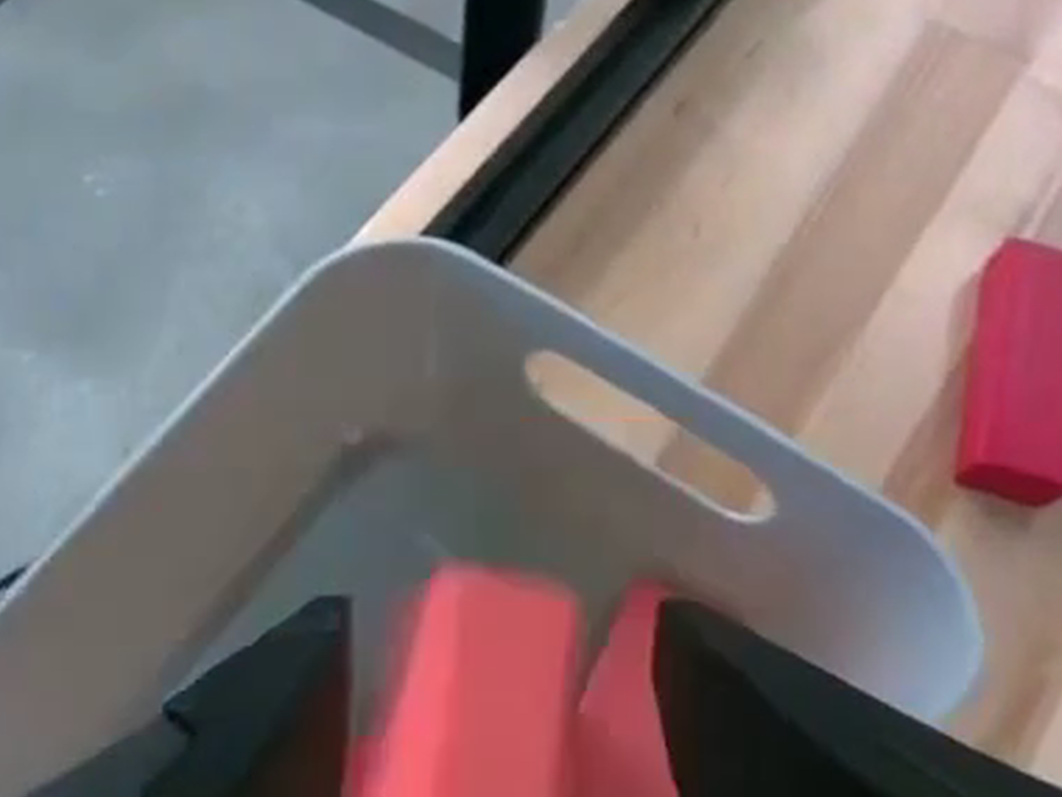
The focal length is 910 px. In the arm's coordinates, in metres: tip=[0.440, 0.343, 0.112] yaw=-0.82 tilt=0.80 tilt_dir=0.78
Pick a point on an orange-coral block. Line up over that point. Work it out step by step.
Orange-coral block: at (473, 717)
Spot straight below the gripper: (500, 754)
Gap right in the image ≈ -0.005 m
Gap up in the image ≈ 0.008 m
Image right, in the arm's axes = (cos(yaw), sin(yaw)) = (cos(-0.82), sin(-0.82)) = (0.682, -0.731)
Image up, in the arm's axes = (-sin(yaw), cos(yaw)) = (0.731, 0.682)
Move = gap right · image right + gap up · image up = -0.005 · (0.682, -0.731) + 0.008 · (0.731, 0.682) = (0.002, 0.009) m
Goal = tip + move = (0.440, 0.343) + (0.002, 0.009) = (0.442, 0.352) m
Length of the move = √(0.002² + 0.009²) = 0.009 m
Already lined up (within 0.02 m)? 0.009 < 0.02, so yes
